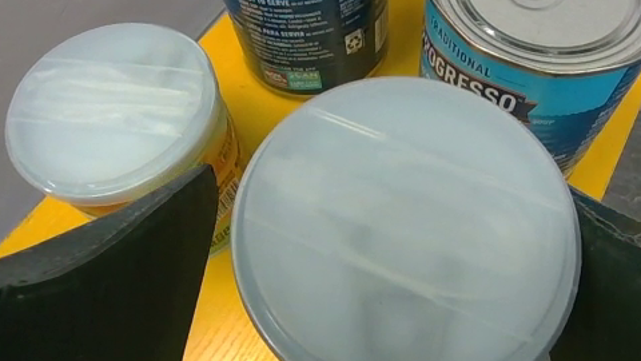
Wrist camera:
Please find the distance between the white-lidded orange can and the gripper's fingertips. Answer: 54 mm.
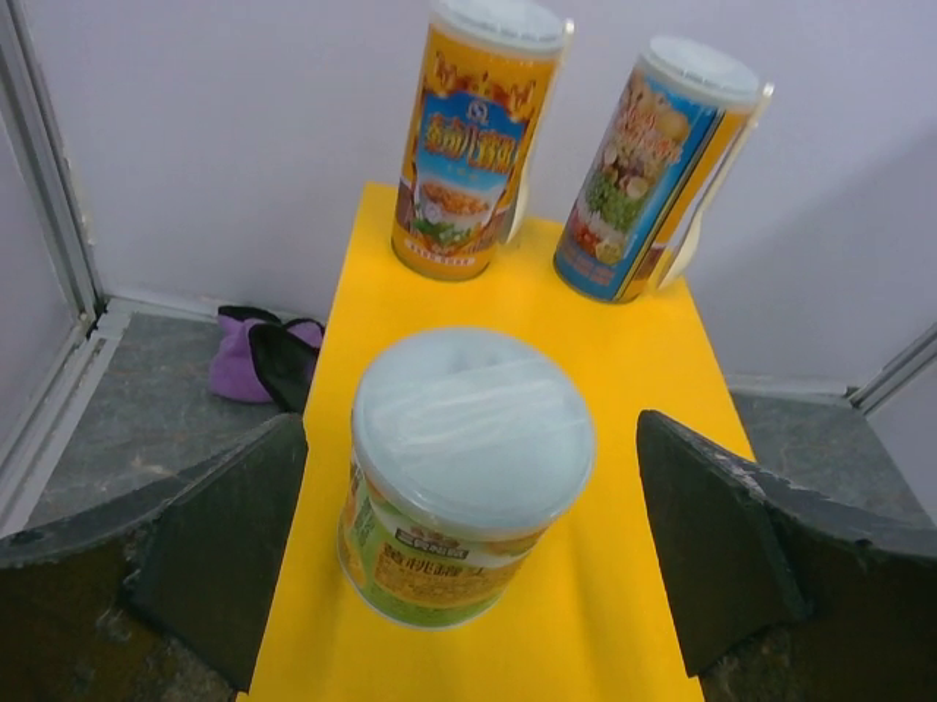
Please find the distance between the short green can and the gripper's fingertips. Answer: 18 mm.
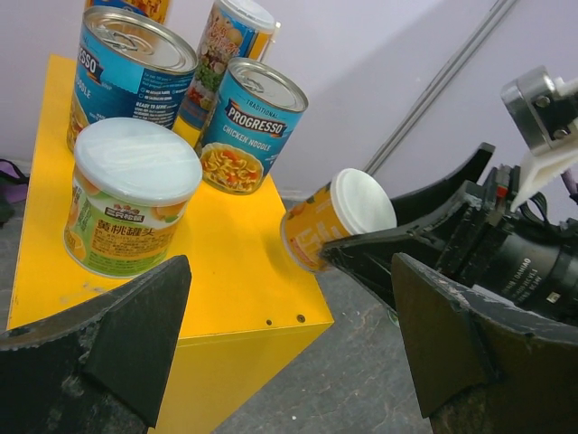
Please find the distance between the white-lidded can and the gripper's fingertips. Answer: 105 mm.
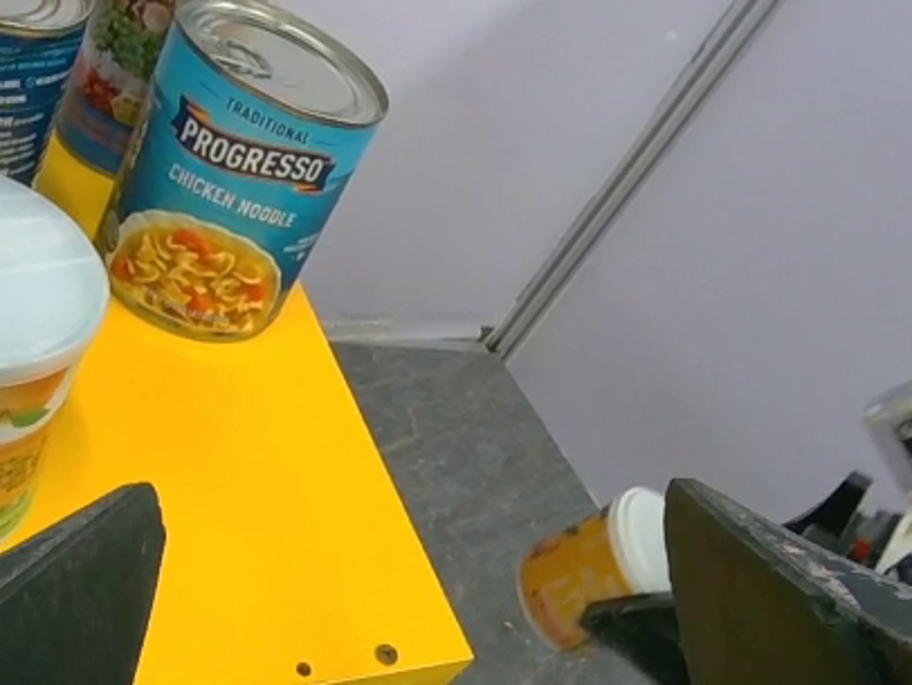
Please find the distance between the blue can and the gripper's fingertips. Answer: 198 mm.
